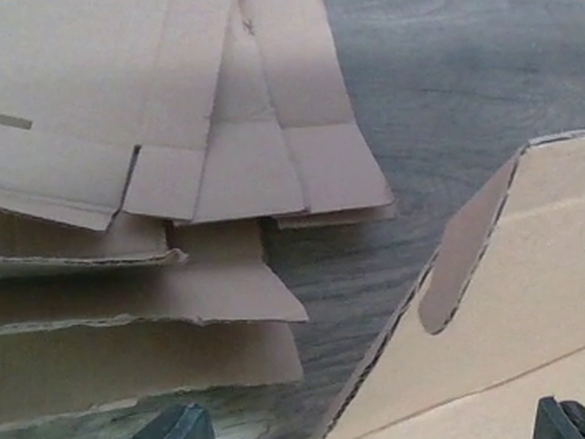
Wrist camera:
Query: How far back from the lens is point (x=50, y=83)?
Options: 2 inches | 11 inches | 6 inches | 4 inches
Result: 11 inches
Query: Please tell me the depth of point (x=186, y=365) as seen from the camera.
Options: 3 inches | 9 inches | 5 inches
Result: 9 inches
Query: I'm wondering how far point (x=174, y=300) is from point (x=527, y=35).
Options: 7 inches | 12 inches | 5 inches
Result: 12 inches
